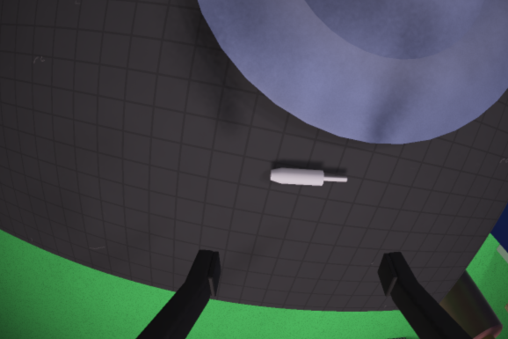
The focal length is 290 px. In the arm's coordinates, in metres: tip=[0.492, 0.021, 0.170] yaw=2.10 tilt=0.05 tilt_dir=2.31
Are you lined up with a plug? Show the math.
Plug: at (303, 176)
Where the gripper would land: (289, 185)
Gap right in the image ≈ 0.008 m
Gap up in the image ≈ 0.012 m
Image right, in the arm's axes = (cos(yaw), sin(yaw)) = (cos(2.10), sin(2.10)) = (-0.505, 0.863)
Image up, in the arm's axes = (-sin(yaw), cos(yaw)) = (-0.863, -0.505)
Move = gap right × image right + gap up × image up = 0.008 × (-0.505, 0.863) + 0.012 × (-0.863, -0.505) = (-0.014, 0.001) m
New position = tip + move = (0.492, 0.021) + (-0.014, 0.001) = (0.478, 0.022) m
Length of the move = √((-0.014)² + 0.001²) = 0.014 m
Lined up (within 0.02 m)? 0.014 < 0.02, so yes
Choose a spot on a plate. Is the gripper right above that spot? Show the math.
Plate: at (372, 21)
Where the gripper would land: (289, 185)
Gap right in the image ≈ 0.043 m
Gap up in the image ≈ 0.114 m
Image right, in the arm's axes = (cos(yaw), sin(yaw)) = (cos(2.10), sin(2.10)) = (-0.505, 0.863)
Image up, in the arm's axes = (-sin(yaw), cos(yaw)) = (-0.863, -0.505)
Move = gap right × image right + gap up × image up = 0.043 × (-0.505, 0.863) + 0.114 × (-0.863, -0.505) = (-0.120, -0.020) m
New position = tip + move = (0.492, 0.021) + (-0.120, -0.020) = (0.372, 0.001) m
Length of the move = √((-0.120)² + (-0.020)²) = 0.122 m
Lined up (within 0.02 m)? 0.122 ≥ 0.02, so no
